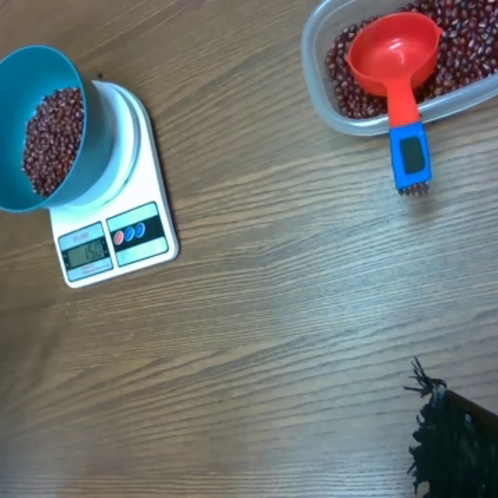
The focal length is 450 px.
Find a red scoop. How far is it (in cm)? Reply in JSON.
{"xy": [392, 56], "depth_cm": 35.4}
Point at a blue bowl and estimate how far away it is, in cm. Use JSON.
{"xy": [35, 71], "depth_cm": 48.0}
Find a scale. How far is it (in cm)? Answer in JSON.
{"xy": [115, 237], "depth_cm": 49.1}
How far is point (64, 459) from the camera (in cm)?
53.1
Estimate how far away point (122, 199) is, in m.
0.484
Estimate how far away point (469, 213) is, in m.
0.357
